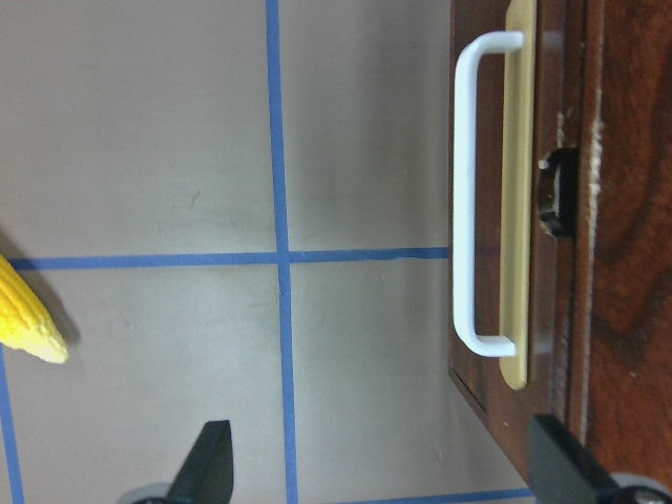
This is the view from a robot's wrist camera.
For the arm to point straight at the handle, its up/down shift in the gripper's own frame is 152 millimetres up.
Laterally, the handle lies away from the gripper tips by 66 millimetres right.
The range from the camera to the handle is 241 millimetres.
